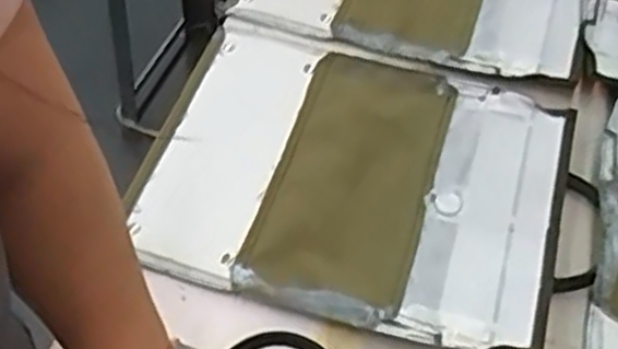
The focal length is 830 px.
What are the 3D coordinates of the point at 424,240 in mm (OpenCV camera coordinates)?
(86, 49, 629)

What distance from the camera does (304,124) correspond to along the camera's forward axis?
0.703m

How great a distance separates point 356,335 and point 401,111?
211 millimetres

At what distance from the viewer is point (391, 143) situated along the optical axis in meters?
0.686

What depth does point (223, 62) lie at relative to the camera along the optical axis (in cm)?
74.8

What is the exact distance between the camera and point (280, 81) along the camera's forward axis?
73.6 cm

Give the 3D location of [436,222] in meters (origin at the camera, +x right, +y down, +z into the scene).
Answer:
(0.096, 0.036, 0.637)

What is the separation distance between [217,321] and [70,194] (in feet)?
0.677

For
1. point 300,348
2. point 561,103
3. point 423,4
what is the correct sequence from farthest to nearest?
point 423,4
point 561,103
point 300,348

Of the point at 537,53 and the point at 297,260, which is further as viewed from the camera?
the point at 537,53

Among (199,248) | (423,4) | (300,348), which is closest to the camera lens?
(300,348)

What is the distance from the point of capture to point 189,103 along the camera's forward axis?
2.265 ft

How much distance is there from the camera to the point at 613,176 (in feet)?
2.118

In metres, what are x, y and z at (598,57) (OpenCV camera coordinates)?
(0.251, -0.101, 0.735)

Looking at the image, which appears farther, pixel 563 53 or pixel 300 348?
pixel 563 53

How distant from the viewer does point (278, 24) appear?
2.524 ft

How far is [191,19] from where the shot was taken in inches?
70.53

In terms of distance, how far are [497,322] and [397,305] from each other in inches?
2.64

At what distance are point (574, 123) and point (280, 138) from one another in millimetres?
240

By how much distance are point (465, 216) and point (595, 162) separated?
0.112m

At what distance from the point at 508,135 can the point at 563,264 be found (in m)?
0.116

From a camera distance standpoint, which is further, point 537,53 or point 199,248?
point 537,53

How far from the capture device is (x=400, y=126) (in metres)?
0.698
